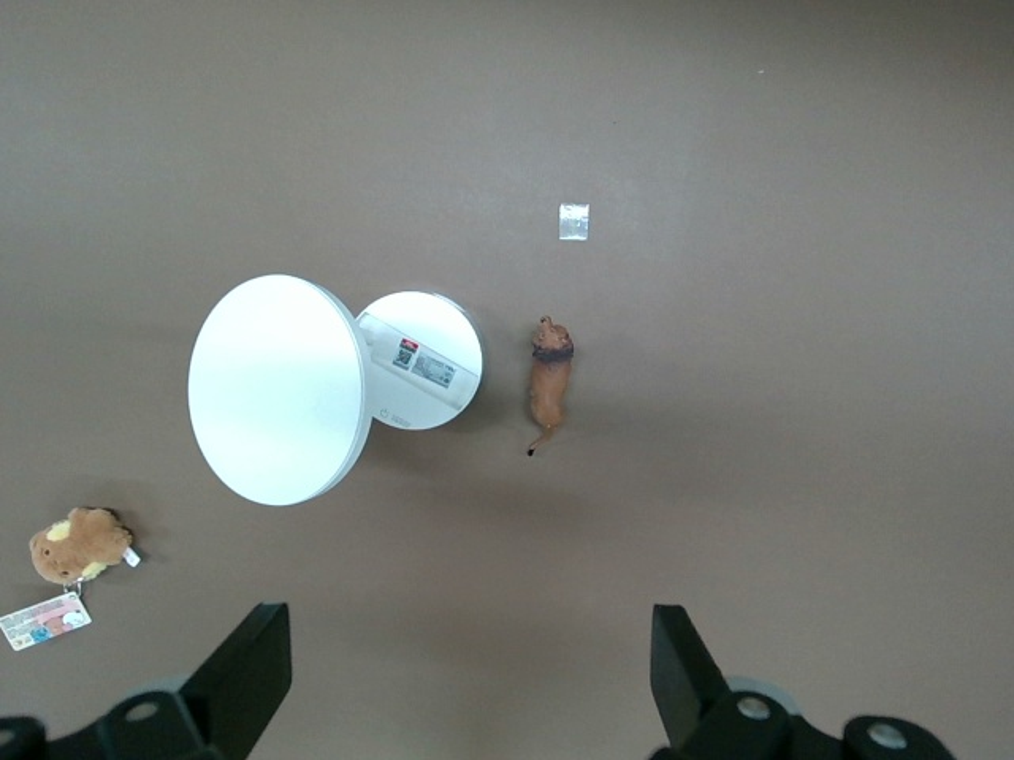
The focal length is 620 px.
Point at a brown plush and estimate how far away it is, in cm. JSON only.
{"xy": [89, 542], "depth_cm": 55.5}
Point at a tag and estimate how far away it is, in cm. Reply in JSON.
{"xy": [43, 621], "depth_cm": 59.0}
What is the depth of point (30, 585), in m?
0.595
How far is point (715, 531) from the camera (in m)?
0.568
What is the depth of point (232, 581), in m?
0.590
